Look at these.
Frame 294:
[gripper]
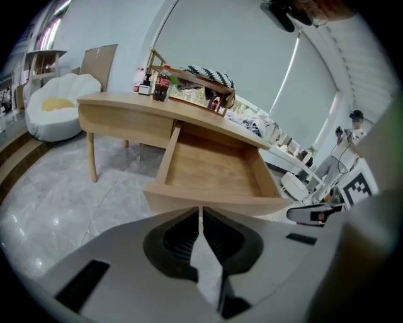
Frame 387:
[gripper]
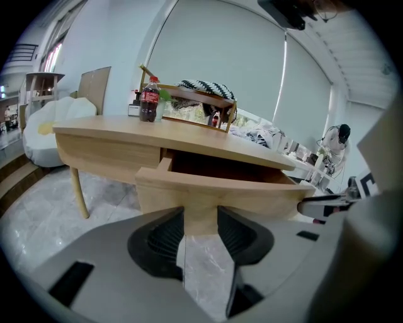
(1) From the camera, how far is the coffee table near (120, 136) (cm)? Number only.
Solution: 12.5
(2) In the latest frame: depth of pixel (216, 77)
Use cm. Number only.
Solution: 85.9
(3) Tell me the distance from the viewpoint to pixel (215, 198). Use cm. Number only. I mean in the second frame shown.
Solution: 9.9
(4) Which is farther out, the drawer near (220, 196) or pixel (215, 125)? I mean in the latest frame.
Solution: pixel (215, 125)
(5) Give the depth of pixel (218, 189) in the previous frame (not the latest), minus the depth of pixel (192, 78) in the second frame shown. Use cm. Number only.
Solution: -60.3
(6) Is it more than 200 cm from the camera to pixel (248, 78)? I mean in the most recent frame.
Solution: no
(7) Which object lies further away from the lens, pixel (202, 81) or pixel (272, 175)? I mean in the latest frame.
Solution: pixel (202, 81)
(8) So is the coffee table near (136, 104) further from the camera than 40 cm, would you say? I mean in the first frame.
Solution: no
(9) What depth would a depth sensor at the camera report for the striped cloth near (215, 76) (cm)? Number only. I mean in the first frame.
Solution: 52.0
